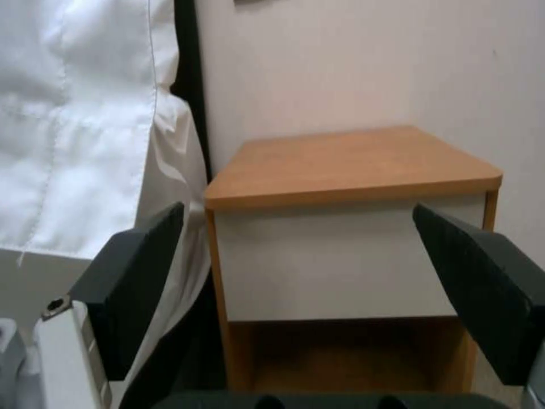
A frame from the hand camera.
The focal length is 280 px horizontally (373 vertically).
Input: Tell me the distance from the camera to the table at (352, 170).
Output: 0.396m
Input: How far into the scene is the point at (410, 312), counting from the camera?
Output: 0.392m
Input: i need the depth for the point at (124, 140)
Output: 0.118m
